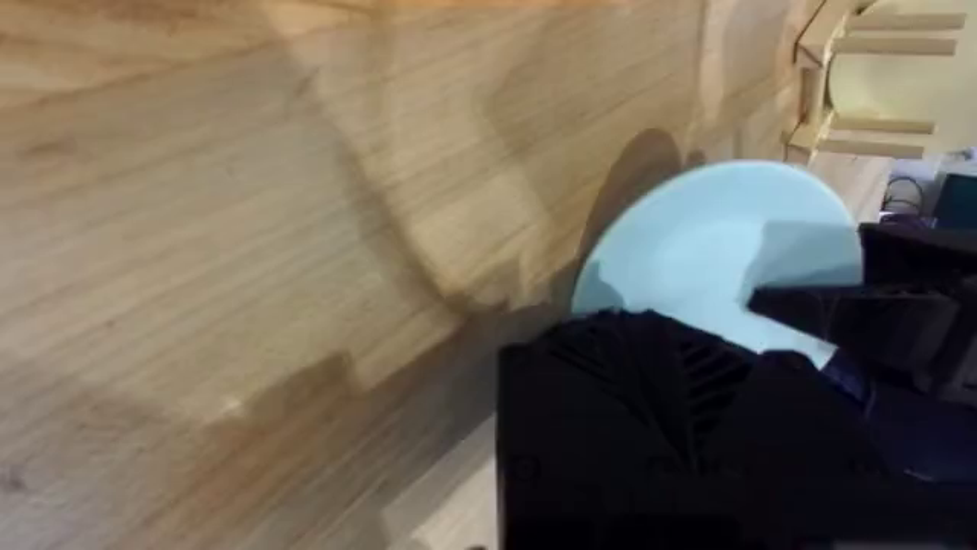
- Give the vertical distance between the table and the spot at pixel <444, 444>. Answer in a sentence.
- Its height is 0.0 cm.
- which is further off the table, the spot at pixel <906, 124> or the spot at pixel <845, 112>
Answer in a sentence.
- The spot at pixel <906, 124> is higher.
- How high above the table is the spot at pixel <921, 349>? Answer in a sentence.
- It's 9.9 cm up.
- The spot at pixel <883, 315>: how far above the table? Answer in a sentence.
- It's 8.5 cm up.
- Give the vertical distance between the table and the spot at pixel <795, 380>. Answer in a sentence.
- It's 7.9 cm up.
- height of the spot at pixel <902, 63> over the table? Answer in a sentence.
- It's 4.5 cm up.
